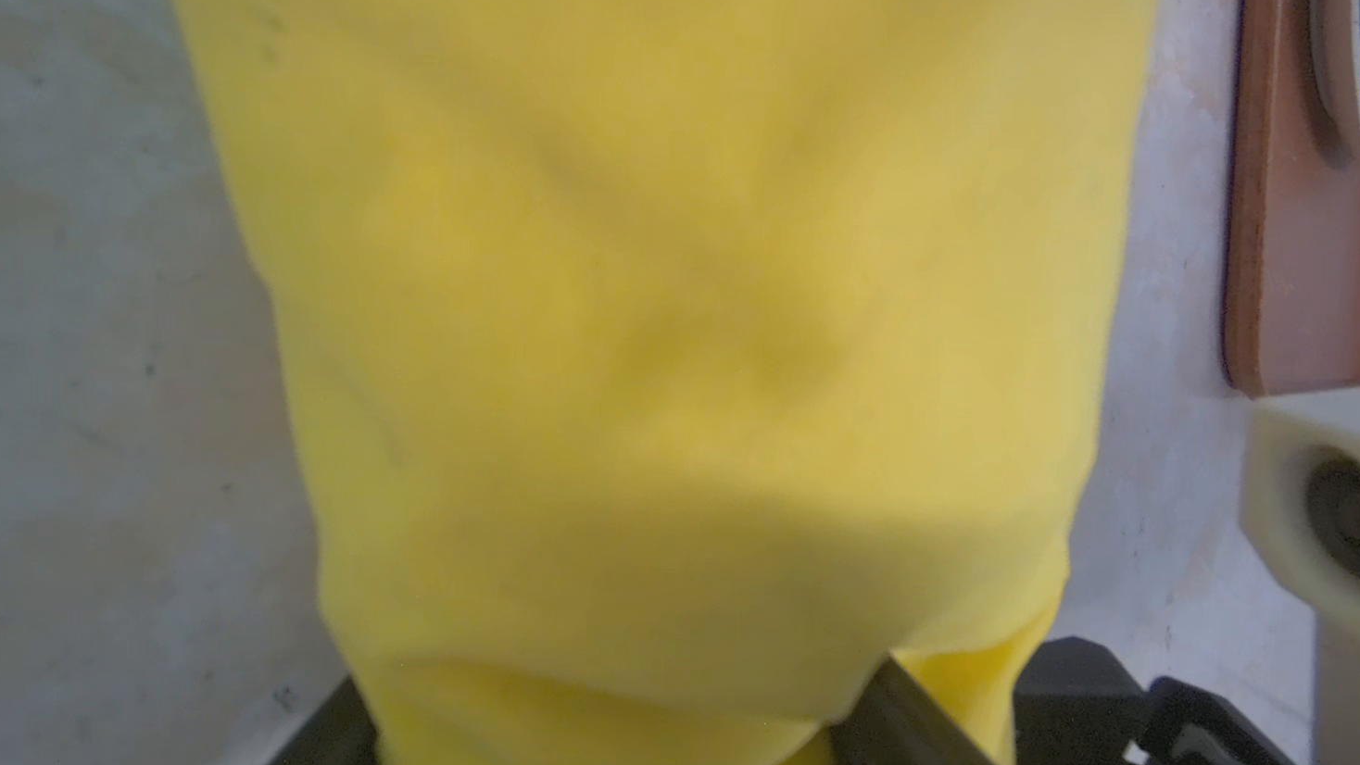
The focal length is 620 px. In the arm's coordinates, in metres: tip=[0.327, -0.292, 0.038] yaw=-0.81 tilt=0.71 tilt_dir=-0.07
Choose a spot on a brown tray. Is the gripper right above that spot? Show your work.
Brown tray: at (1312, 220)
Going straight down, the gripper lands at: (532, 583)
Gap right in the picture ≈ 0.413 m
Gap up in the picture ≈ 0.080 m
Picture right, in the arm's axes = (cos(yaw), sin(yaw)) = (cos(-0.81), sin(-0.81)) = (0.689, -0.724)
Picture up, in the arm's axes = (-sin(yaw), cos(yaw)) = (0.724, 0.689)
Move = gap right × picture right + gap up × picture up = 0.413 × (0.689, -0.724) + 0.080 × (0.724, 0.689) = (0.342, -0.244) m
Target = tip + move = (0.327, -0.292) + (0.342, -0.244) = (0.669, -0.536) m
Length of the move = √(0.342² + (-0.244)²) = 0.420 m
Lined up (within 0.02 m)? 0.420 ≥ 0.02, so no
